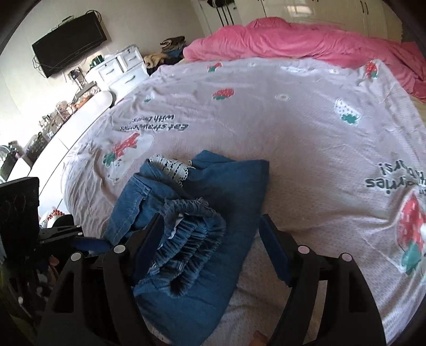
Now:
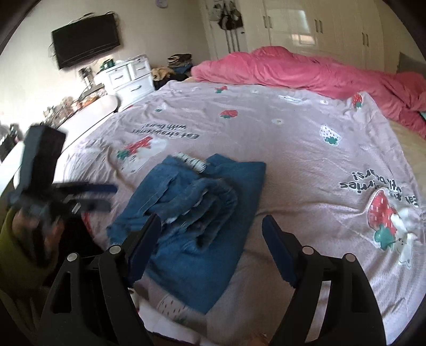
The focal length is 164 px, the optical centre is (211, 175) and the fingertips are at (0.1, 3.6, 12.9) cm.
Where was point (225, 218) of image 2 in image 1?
[209, 252]
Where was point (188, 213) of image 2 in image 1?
[161, 248]
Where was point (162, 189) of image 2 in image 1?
[134, 211]
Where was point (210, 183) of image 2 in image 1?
[185, 206]
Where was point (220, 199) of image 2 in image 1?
[201, 228]
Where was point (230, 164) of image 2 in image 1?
[221, 165]
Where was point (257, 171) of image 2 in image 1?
[258, 173]
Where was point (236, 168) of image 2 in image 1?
[229, 171]
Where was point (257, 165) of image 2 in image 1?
[256, 164]
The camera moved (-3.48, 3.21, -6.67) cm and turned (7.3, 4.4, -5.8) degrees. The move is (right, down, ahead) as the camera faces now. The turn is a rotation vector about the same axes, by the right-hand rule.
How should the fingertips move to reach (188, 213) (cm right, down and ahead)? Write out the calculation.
In image 1: (161, 248)
Lens distortion: too large to triangulate
Depth ≈ 17.7 cm
Right of the camera ≈ -2.6 cm
Down from the camera ≈ 4.2 cm
From the fingertips = (right, down, depth) - fingertips = (-2.6, 4.2, 17.7) - (0.1, 3.6, 12.9) = (-2.7, 0.6, 4.8) cm
Would closing now pinch that exact spot? no
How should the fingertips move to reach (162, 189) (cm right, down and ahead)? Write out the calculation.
In image 1: (134, 211)
Lens distortion: too large to triangulate
Depth ≈ 22.3 cm
Right of the camera ≈ -7.0 cm
Down from the camera ≈ 1.9 cm
From the fingertips = (right, down, depth) - fingertips = (-7.0, 1.9, 22.3) - (0.1, 3.6, 12.9) = (-7.1, -1.7, 9.4) cm
Would closing now pinch that exact spot? no
